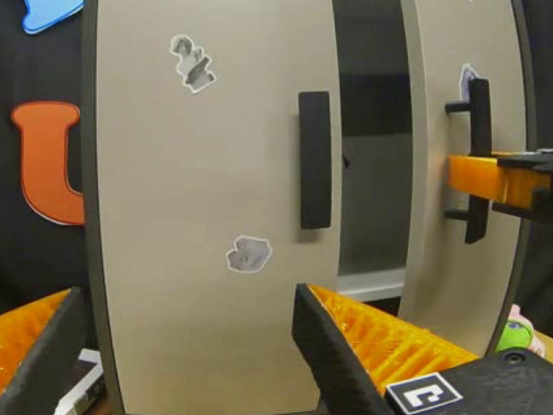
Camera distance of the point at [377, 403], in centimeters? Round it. 9 cm
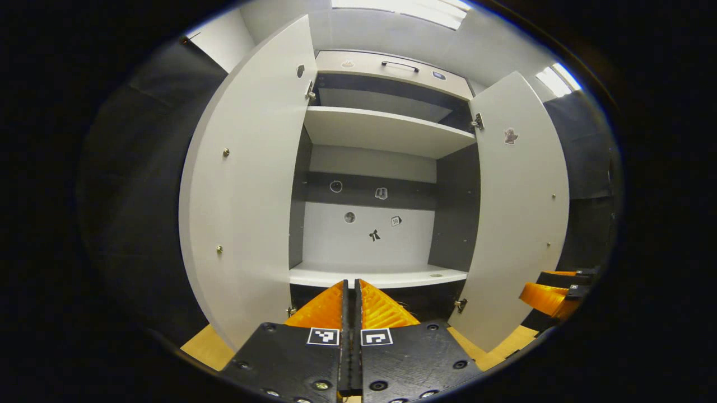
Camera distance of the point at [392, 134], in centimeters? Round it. 44 cm
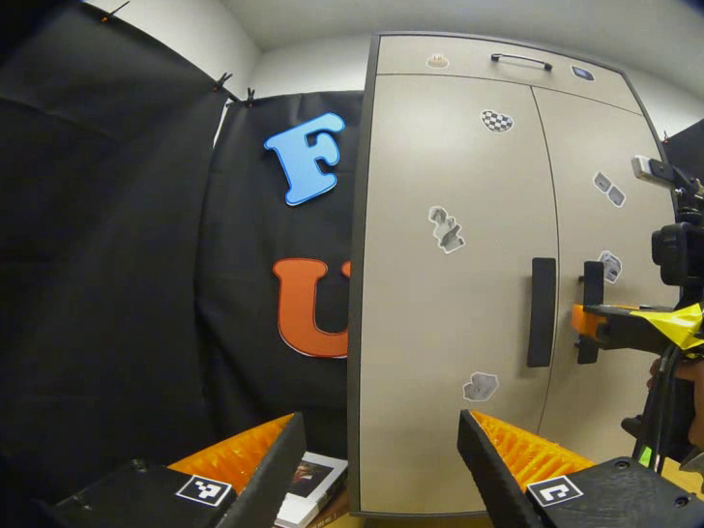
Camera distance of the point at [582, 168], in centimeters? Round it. 33 cm
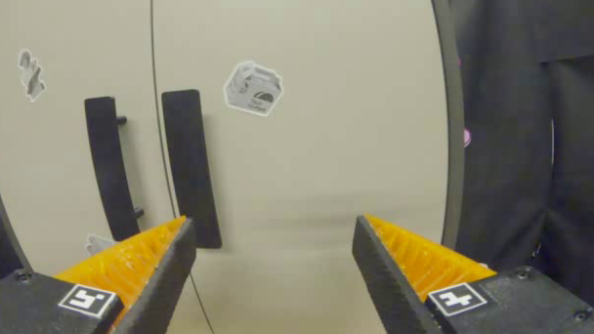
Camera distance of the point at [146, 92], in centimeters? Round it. 25 cm
